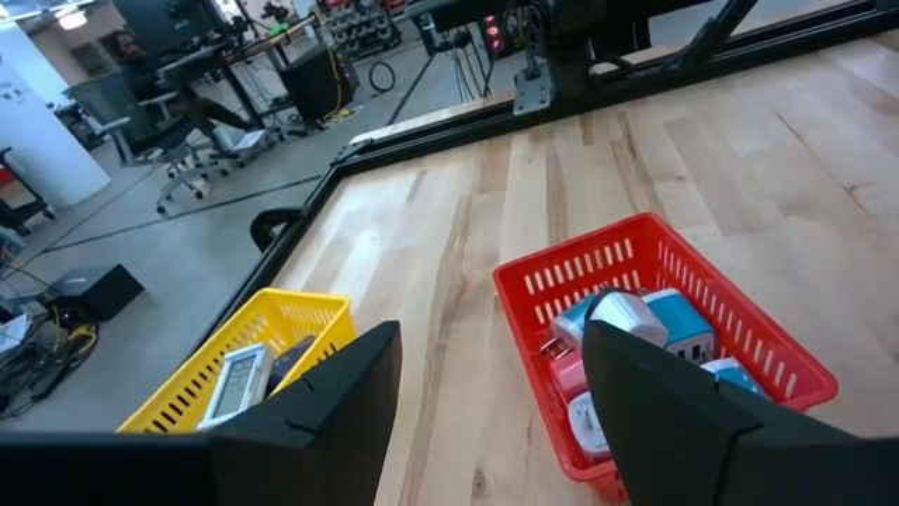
How far past the fingertips, in the pointing direction, is the red tray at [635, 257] (inches)?

7.6

Looking at the image, does the red tray sit to the right of the end effector?

yes

